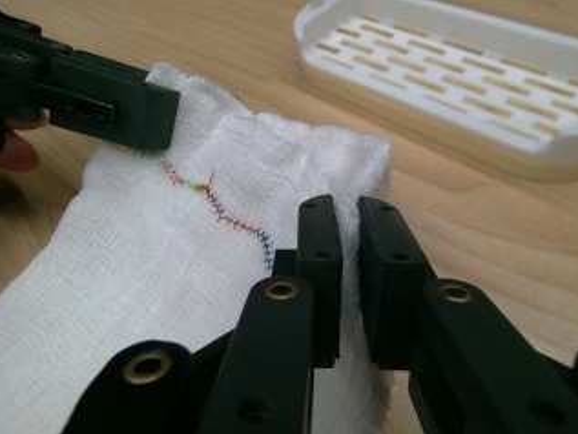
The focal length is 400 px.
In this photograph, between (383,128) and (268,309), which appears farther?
(383,128)

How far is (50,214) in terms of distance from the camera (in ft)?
0.643

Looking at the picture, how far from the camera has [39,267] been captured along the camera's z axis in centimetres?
14.6

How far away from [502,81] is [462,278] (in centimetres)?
10.2

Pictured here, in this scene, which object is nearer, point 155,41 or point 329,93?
point 329,93

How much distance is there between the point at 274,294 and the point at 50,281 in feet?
0.343

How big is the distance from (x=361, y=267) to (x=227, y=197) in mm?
52

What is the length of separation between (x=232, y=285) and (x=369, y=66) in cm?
13.9

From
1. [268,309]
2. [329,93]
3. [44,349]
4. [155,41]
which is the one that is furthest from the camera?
[155,41]

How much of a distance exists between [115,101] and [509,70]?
0.568ft

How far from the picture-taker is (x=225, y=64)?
0.809 ft

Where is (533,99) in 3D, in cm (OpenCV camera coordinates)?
(10.8, -5.2, 16.7)

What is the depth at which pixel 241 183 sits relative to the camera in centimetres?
12.3

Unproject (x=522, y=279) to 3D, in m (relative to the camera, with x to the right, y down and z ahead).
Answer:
(0.081, 0.022, 0.132)

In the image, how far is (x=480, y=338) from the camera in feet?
0.186

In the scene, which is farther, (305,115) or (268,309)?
(305,115)

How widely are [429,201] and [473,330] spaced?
0.351 feet

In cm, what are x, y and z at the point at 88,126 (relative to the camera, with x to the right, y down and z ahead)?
(-7.4, -3.3, 15.1)

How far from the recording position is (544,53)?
0.173 m

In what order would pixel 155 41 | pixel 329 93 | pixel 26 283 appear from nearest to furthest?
pixel 26 283 → pixel 329 93 → pixel 155 41

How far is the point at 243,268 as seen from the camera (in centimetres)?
11.8

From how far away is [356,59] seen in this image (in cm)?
20.6

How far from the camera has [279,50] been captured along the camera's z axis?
247 mm
